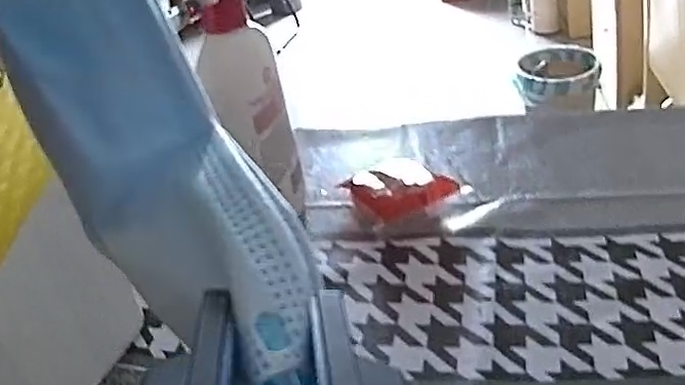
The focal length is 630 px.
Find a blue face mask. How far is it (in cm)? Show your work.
Position in the image: (164, 192)
Edges: (81, 217), (223, 133)
Span in the image = sqrt((223 - 81)^2 + (217 - 133)^2) = 165 px
Physical span: about 3.4 cm
Distance from the camera = focal length * physical span / span in the image = 630 * 3.4 / 165 = 13.0 cm
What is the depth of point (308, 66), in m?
2.856
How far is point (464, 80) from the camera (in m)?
2.366
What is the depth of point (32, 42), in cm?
11.8
